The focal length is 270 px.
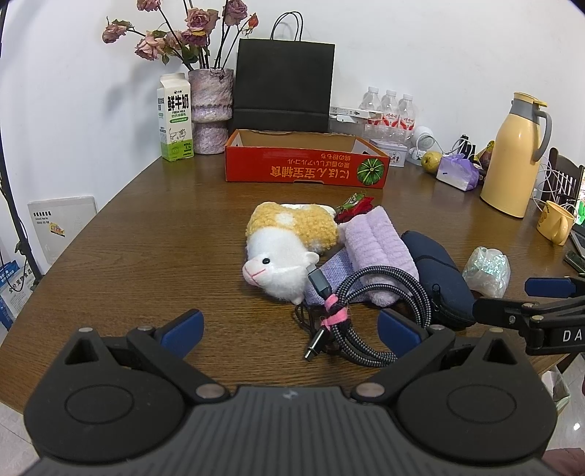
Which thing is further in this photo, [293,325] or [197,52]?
[197,52]

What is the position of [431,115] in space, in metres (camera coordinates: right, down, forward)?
(0.493, -0.451, 0.786)

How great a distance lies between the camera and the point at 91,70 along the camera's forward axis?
1.912ft

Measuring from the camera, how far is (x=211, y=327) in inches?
8.63

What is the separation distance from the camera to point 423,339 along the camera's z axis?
0.09 metres

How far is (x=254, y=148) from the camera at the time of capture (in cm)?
48.0

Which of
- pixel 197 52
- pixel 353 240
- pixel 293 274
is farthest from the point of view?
pixel 197 52

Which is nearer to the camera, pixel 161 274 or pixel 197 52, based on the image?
pixel 161 274

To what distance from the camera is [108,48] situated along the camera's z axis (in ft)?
1.83

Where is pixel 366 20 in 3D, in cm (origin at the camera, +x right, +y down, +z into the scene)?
(23.6, -69.1, 60.9)

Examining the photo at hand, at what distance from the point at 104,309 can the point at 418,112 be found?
982 millimetres

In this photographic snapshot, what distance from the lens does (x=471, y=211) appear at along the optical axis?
0.51m

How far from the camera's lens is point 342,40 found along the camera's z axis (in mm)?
648

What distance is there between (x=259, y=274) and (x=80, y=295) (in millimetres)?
203

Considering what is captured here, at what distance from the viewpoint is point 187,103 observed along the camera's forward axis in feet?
1.96

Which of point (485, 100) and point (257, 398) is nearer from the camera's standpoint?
point (257, 398)

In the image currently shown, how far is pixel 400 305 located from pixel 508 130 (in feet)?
1.88

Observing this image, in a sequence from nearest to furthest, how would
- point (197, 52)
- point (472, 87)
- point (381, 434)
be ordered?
point (381, 434) < point (197, 52) < point (472, 87)

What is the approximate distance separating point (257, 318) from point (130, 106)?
0.83m

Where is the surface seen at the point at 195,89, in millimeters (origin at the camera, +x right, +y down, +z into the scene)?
(-245, -400, 593)

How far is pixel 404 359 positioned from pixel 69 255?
39.6 cm

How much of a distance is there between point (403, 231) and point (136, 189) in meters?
0.50

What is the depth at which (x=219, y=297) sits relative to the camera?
252 mm
